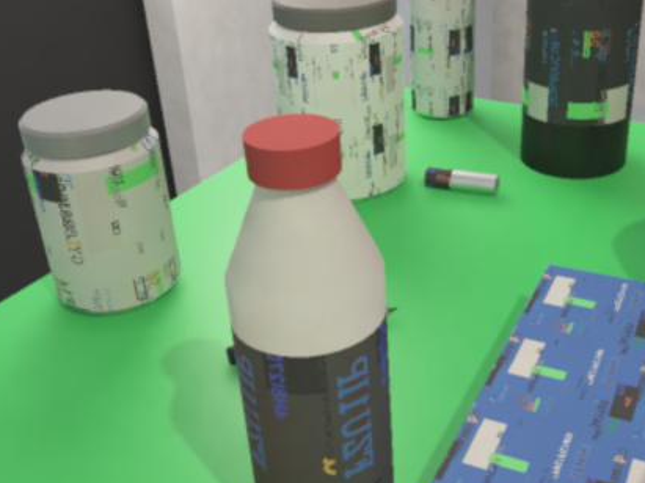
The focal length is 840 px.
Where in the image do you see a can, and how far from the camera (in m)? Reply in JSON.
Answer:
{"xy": [441, 30], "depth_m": 0.649}

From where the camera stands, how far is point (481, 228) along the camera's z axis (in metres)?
0.527

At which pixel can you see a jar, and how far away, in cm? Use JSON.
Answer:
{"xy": [346, 74], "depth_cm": 52.0}

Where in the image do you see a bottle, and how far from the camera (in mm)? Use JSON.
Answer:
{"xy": [311, 348], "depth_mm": 264}

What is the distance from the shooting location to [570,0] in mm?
521

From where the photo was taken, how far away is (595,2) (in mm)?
516

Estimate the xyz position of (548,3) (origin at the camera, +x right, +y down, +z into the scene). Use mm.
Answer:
(146, -153, 531)

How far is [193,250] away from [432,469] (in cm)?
23.7

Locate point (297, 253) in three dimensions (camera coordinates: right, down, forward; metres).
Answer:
(-0.008, 0.004, 0.255)

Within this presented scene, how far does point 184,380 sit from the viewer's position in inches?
16.38

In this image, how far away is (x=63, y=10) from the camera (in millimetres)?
1650

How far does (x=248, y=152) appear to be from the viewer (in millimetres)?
251

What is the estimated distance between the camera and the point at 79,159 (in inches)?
16.74

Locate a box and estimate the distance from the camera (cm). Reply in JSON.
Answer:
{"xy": [568, 447], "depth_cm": 30.9}

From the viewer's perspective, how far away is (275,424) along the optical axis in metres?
0.283

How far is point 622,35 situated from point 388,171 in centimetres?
17.5
